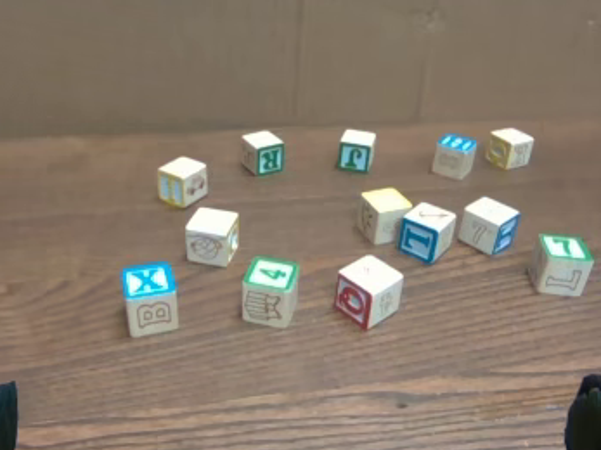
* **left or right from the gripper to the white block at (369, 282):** Right
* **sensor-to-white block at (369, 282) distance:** 348 mm
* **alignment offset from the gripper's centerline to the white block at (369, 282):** Right by 62 mm; down by 123 mm
